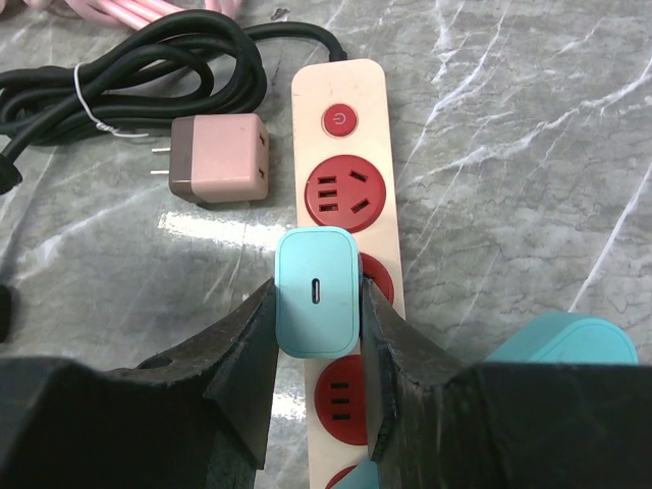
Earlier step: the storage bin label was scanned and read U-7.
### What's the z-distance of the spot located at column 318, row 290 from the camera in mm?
131mm.

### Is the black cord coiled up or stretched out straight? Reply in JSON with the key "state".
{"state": "coiled up"}

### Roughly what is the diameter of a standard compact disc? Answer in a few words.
About 12 centimetres

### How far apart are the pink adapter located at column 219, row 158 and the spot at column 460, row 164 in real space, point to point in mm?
122mm.

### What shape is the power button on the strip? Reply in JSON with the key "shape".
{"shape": "round"}

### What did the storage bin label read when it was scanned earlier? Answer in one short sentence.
The storage bin label read U-7.

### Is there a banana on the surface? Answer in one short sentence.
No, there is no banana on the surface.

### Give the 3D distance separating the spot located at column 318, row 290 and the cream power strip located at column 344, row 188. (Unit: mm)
62mm.

